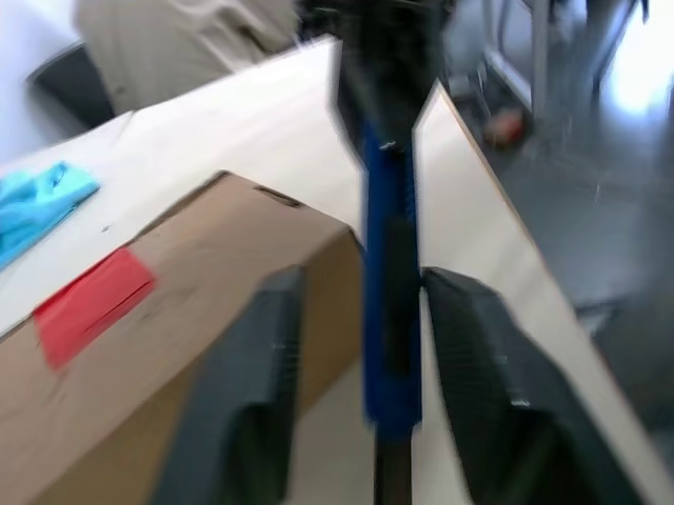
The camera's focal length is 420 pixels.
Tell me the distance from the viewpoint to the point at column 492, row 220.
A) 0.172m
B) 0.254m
B)
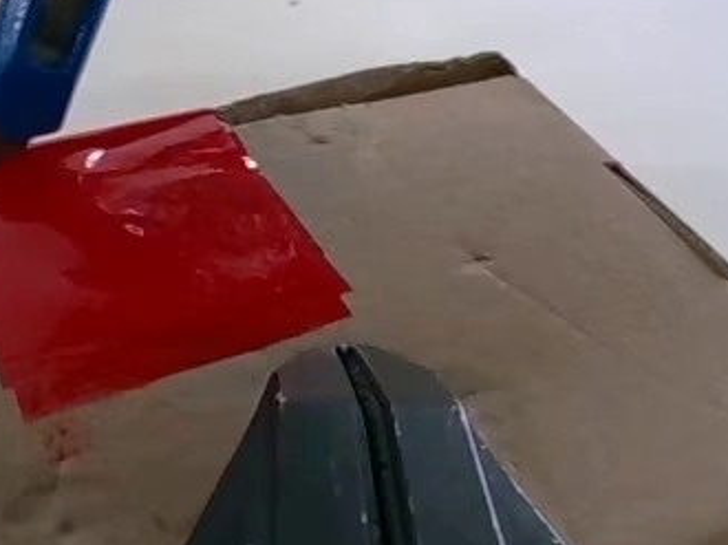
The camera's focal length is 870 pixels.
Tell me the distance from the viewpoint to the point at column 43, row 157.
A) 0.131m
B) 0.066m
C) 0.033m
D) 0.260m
A)
